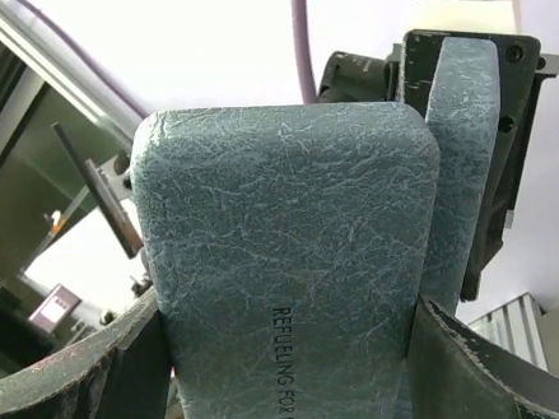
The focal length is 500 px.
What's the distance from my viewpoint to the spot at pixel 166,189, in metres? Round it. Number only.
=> 0.10
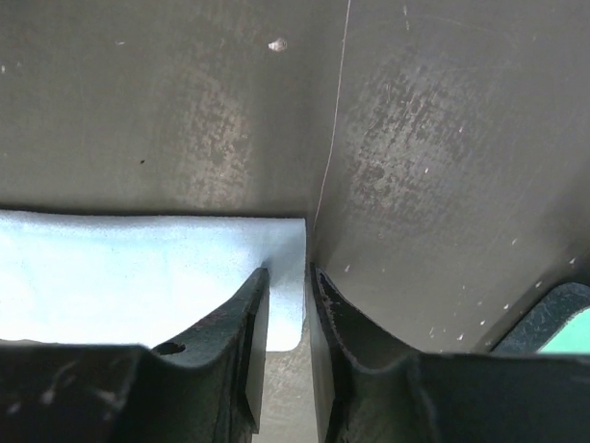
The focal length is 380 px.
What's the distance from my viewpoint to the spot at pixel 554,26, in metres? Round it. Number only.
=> 0.11
